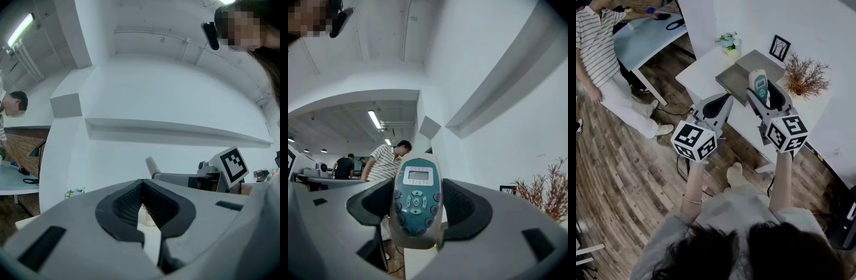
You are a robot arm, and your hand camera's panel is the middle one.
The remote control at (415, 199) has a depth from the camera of 72mm.
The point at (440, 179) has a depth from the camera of 92mm.
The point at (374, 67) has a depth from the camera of 1080mm.
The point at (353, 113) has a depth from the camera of 2289mm.
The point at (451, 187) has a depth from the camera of 72mm.
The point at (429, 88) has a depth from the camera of 1025mm.
